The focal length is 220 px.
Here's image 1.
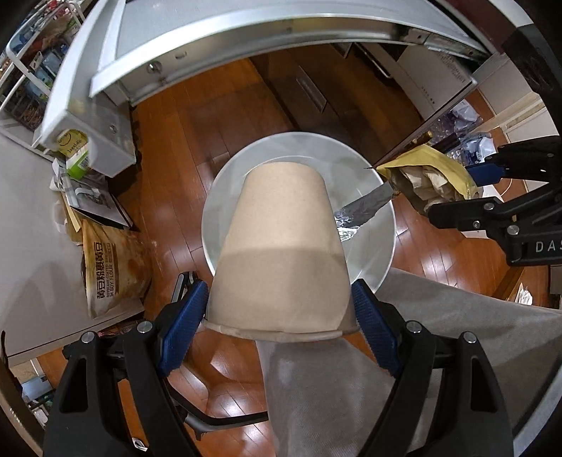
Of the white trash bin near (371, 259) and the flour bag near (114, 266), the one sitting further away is the flour bag.
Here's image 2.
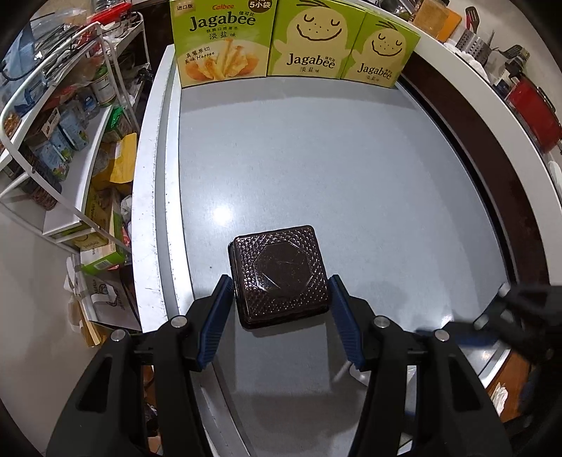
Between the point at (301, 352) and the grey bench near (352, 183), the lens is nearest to the point at (301, 352).
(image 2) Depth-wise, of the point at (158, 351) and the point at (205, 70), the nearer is the point at (158, 351).
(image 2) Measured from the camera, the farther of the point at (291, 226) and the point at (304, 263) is the point at (291, 226).
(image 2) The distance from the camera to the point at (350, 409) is 10.2 cm.
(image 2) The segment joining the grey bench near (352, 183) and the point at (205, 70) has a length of 19.3 cm.
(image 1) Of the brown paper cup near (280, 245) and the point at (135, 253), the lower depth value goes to the brown paper cup near (280, 245).
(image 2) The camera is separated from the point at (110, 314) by 45.8 cm.
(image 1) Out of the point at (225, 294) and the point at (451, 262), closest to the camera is the point at (225, 294).
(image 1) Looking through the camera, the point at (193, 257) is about 74.0 cm away.
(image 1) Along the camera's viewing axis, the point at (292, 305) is 8.2 cm out.
